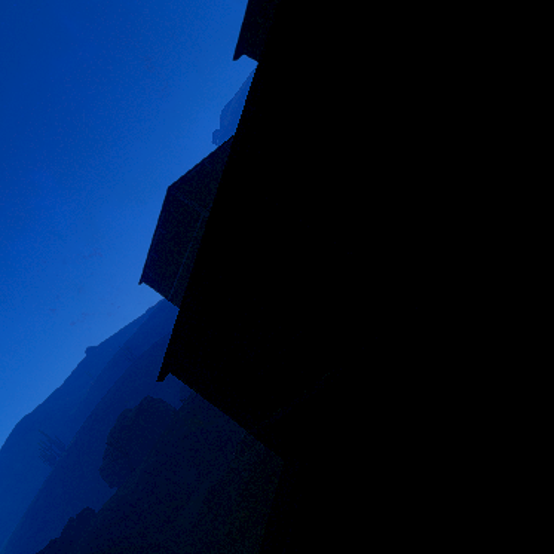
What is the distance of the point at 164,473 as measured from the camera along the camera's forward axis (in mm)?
41361

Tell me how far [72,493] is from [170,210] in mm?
64695

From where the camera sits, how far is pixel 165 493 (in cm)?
3957

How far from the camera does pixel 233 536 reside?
19811mm

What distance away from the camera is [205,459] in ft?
131

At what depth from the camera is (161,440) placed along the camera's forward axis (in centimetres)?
4474

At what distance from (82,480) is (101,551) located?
44.9 meters

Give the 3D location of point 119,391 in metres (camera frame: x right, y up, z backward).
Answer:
(-26.42, -18.61, -75.96)

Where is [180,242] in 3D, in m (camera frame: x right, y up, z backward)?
(-5.43, 1.89, -25.10)

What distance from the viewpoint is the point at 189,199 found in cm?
2303

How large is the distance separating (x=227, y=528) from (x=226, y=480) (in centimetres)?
825

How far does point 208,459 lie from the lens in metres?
39.7

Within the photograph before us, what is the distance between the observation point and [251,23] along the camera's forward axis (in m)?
12.8

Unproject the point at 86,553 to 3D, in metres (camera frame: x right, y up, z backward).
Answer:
(-14.72, -20.87, -35.44)

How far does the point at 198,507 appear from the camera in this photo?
34.1 metres
